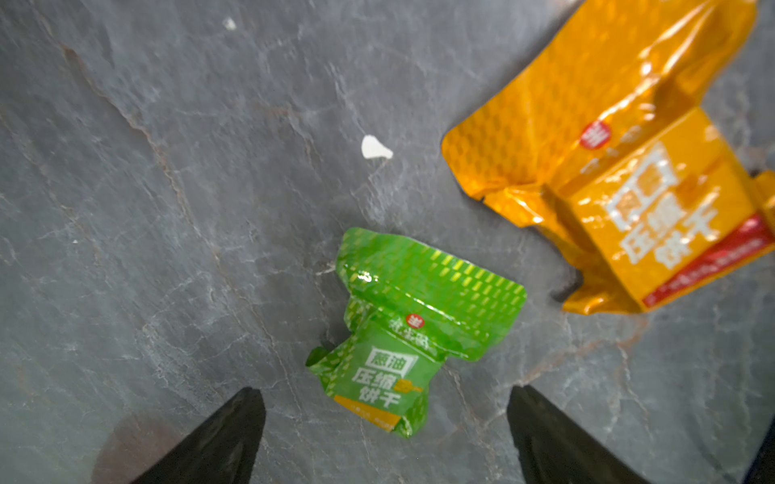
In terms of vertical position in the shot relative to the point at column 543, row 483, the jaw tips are further up.
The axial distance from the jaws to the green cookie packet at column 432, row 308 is 1.2 cm.
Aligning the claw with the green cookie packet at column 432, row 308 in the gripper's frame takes 1.6 cm right and 2.7 cm up.
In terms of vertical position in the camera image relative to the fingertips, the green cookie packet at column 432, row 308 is further up.
